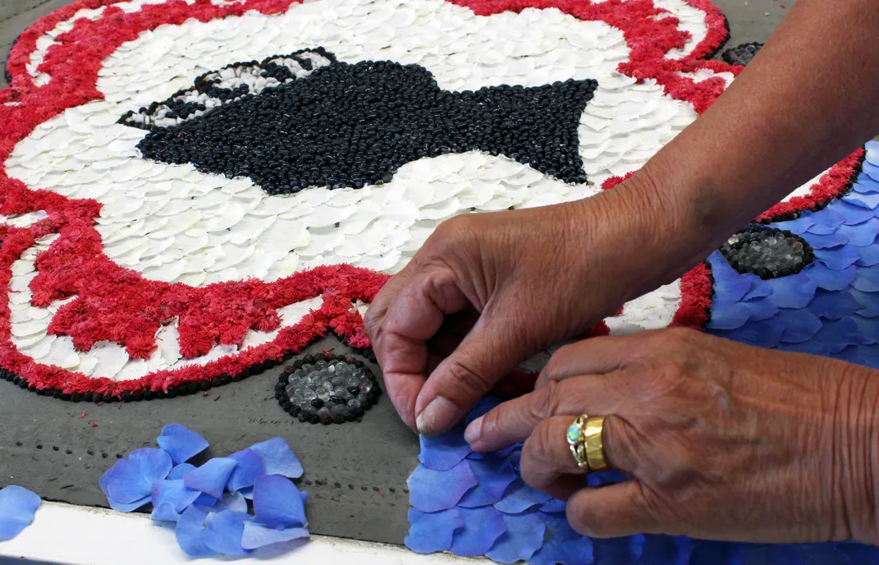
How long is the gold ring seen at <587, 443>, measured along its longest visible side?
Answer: 2.0 cm
